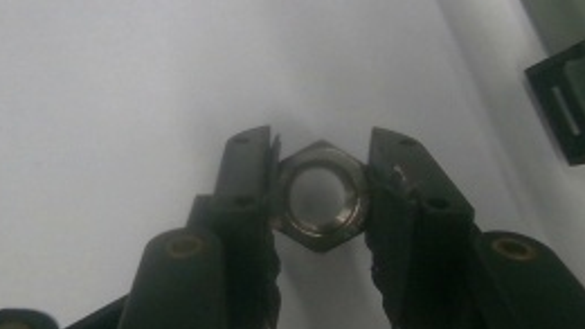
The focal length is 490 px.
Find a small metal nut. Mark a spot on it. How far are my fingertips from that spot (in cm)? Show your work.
Where the fingertips would meet: at (310, 172), depth ≈ 11.2 cm
Small metal nut: at (320, 235), depth ≈ 9.3 cm
Forward = object depth - fingertip depth = 9.3 - 11.2 = -1.9 cm
Right of the fingertips ≈ 0.1 cm
Down from the fingertips ≈ 1.1 cm
Straight-line distance = sqrt(forward^2 + right^2 + down^2) = sqrt((-1.9)^2 + 0.1^2 + 1.1^2) = 2.2 cm
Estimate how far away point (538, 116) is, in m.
0.128
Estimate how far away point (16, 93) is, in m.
0.130
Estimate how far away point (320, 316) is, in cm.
12.4
